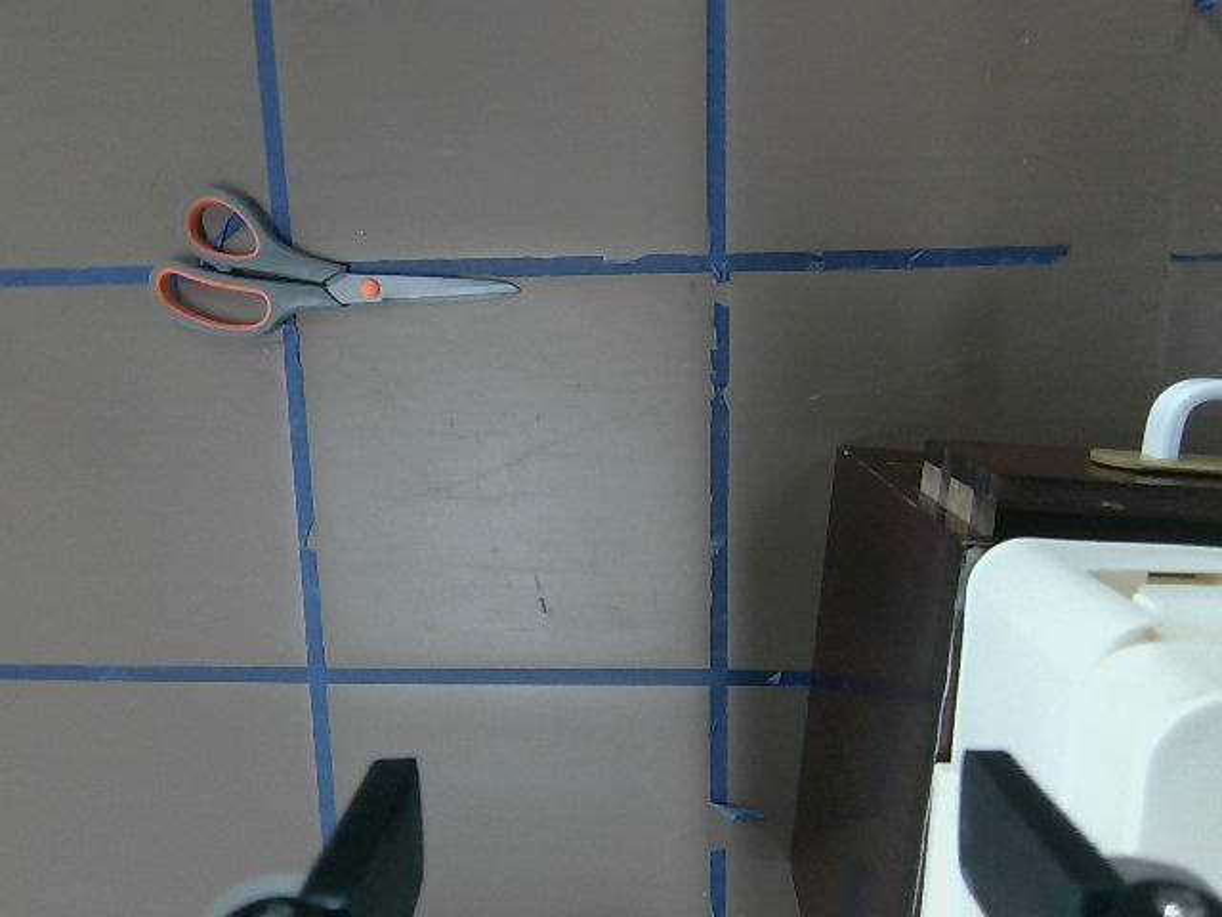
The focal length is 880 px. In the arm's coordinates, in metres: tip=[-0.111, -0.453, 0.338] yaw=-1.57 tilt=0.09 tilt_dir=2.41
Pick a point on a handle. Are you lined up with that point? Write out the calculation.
Handle: at (273, 258)
Where the gripper would land: (674, 458)
Offset right in the picture: about -0.220 m
Offset up in the picture: about 0.112 m
Picture right, in the arm's axes = (cos(yaw), sin(yaw)) = (cos(-1.57), sin(-1.57)) = (0.001, -1.000)
Picture up, in the arm's axes = (-sin(yaw), cos(yaw)) = (1.000, 0.001)
Move = offset right * picture right + offset up * picture up = -0.220 * (0.001, -1.000) + 0.112 * (1.000, 0.001) = (0.112, 0.220) m
New position = tip + move = (-0.111, -0.453) + (0.112, 0.220) = (0.001, -0.233) m
Distance to move = sqrt(0.112^2 + 0.220^2) = 0.247 m
Lined up (within 0.02 m)? 0.247 >= 0.02, so no
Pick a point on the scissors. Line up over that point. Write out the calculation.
Scissors: at (243, 295)
Where the gripper would land: (674, 458)
Offset right in the picture: about -0.241 m
Offset up in the picture: about 0.093 m
Picture right, in the arm's axes = (cos(yaw), sin(yaw)) = (cos(-1.57), sin(-1.57)) = (0.001, -1.000)
Picture up, in the arm's axes = (-sin(yaw), cos(yaw)) = (1.000, 0.001)
Move = offset right * picture right + offset up * picture up = -0.241 * (0.001, -1.000) + 0.093 * (1.000, 0.001) = (0.093, 0.241) m
New position = tip + move = (-0.111, -0.453) + (0.093, 0.241) = (-0.018, -0.212) m
Distance to move = sqrt(0.093^2 + 0.241^2) = 0.258 m
Already lined up (within 0.02 m)? 0.258 >= 0.02, so no
